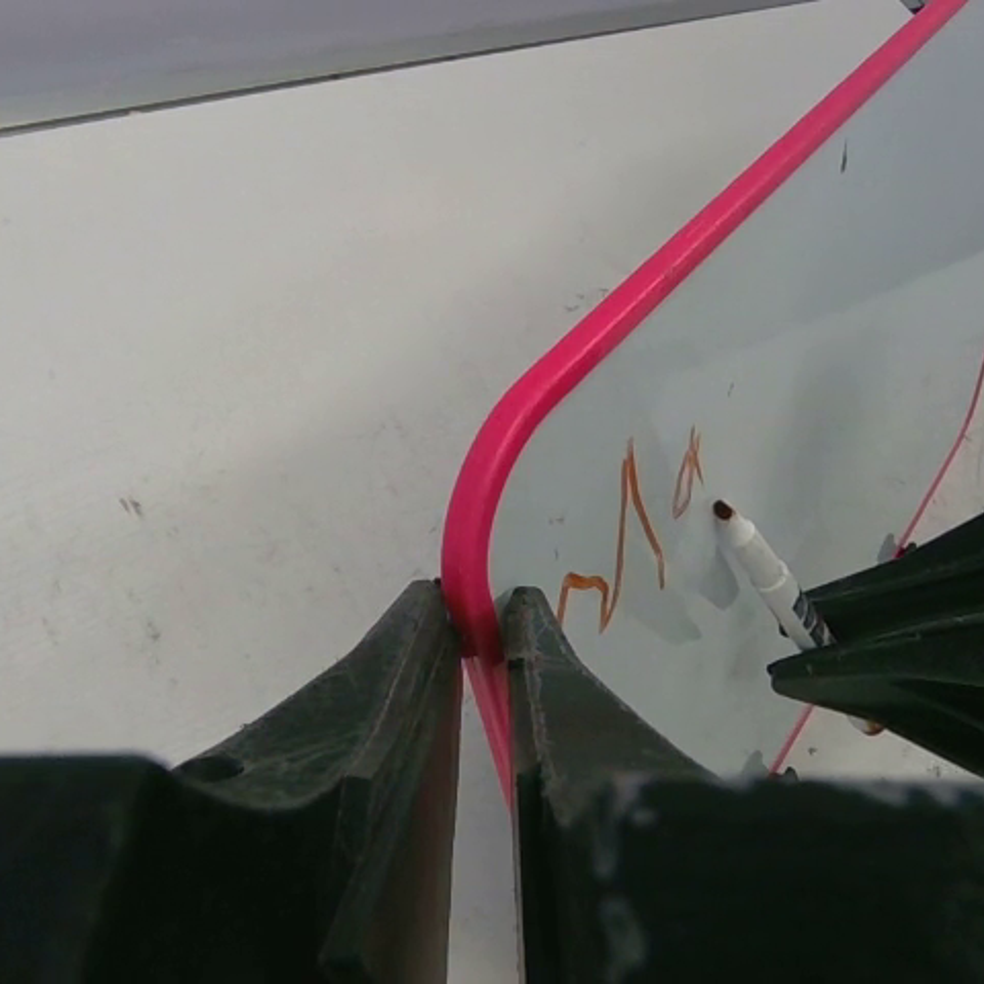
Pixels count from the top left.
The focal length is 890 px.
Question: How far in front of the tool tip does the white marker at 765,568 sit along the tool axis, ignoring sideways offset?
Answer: 4.8 cm

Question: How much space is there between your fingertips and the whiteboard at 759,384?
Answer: 9.4 cm

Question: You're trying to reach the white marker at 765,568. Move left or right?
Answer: right

